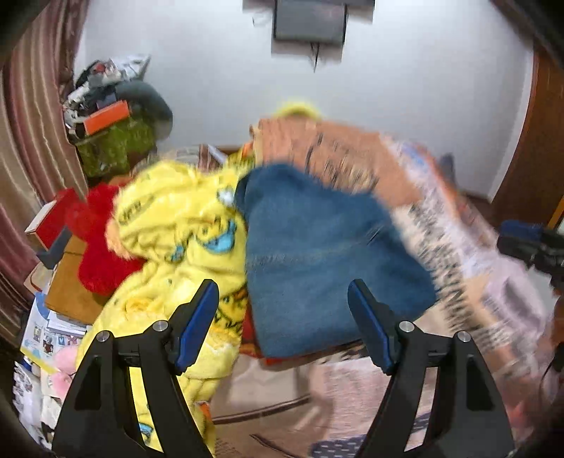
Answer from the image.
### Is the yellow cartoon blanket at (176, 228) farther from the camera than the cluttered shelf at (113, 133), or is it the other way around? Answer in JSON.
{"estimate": "cluttered shelf"}

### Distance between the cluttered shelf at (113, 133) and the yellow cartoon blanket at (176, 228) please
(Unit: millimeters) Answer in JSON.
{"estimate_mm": 1049}

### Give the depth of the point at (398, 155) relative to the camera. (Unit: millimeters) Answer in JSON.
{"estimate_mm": 589}

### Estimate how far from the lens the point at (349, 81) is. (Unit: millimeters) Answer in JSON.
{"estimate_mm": 1062}

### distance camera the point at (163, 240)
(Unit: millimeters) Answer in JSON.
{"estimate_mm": 317}

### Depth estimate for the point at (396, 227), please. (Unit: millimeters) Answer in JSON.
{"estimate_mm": 280}

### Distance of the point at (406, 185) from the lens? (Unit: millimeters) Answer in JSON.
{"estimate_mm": 486}

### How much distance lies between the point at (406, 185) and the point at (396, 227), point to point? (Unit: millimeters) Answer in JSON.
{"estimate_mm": 281}

